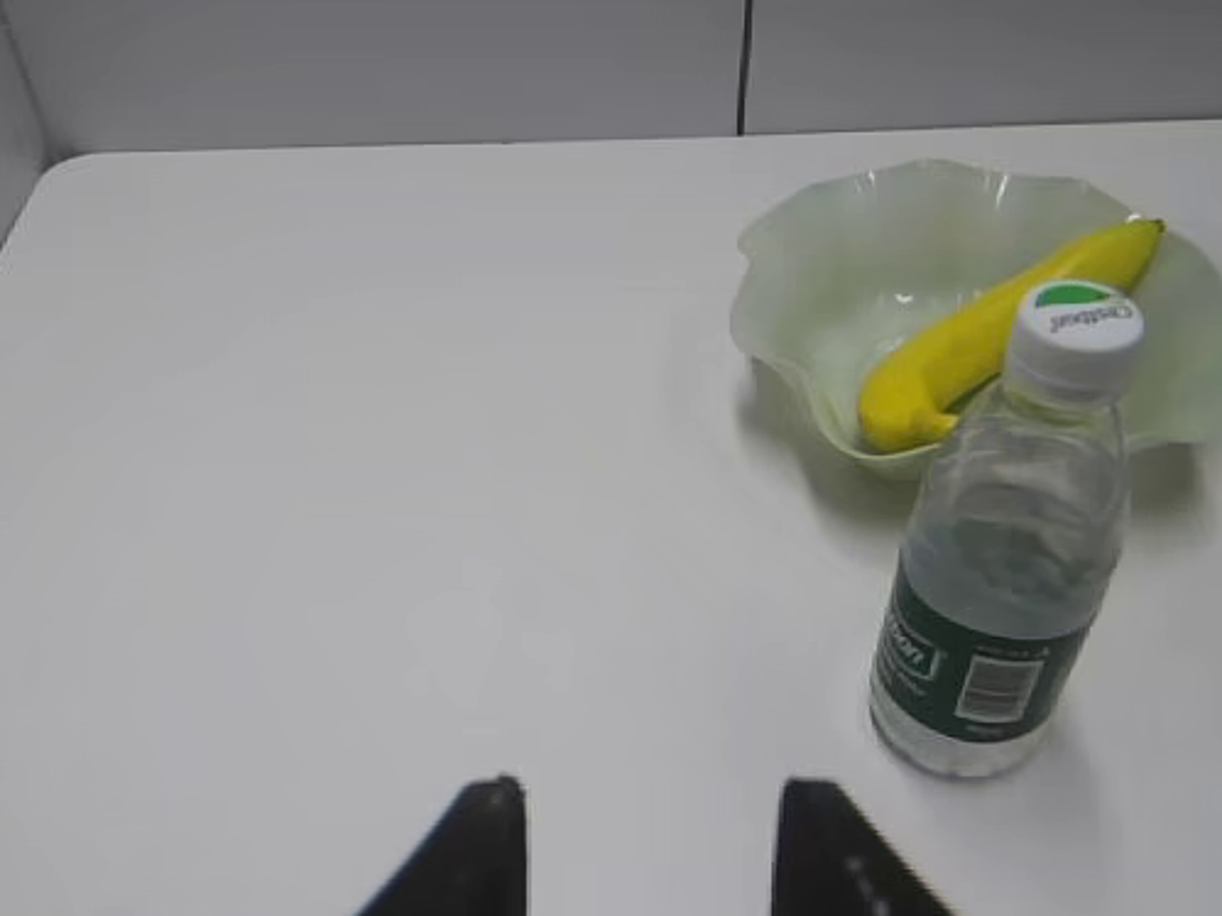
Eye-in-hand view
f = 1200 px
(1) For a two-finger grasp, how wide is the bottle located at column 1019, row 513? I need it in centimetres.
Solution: Something like 5 centimetres.
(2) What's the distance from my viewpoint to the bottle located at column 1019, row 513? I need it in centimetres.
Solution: I'd say 32 centimetres.
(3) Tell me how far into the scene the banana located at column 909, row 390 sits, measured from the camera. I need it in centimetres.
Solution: Roughly 47 centimetres from the viewpoint.
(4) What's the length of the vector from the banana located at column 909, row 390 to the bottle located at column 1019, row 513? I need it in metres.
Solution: 0.16 metres or so.
